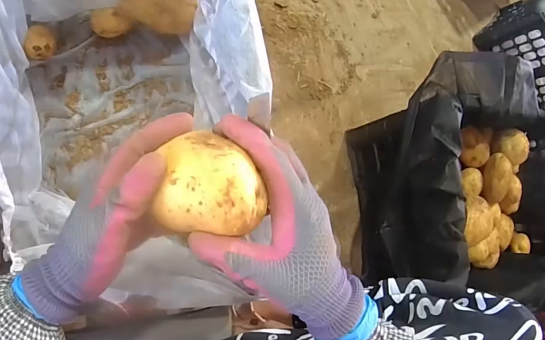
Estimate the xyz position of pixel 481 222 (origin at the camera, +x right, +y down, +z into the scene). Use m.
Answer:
(0.372, 0.065, 0.578)

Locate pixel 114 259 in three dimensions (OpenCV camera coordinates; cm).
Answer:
(-10.2, 5.7, 22.4)

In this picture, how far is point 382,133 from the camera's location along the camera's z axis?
68.8 centimetres

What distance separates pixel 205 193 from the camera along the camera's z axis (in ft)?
0.749

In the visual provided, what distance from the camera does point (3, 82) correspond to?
0.363 metres

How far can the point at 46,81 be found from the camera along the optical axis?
1.833 ft

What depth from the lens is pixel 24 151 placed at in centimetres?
45.2

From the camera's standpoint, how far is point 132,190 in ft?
0.730

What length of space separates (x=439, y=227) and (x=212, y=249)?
15.40 inches

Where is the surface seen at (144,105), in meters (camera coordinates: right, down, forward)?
(-0.213, -0.116, 0.616)

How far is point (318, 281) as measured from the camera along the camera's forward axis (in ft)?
0.851

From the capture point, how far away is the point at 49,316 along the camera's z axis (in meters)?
0.216

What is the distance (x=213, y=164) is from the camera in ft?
0.764
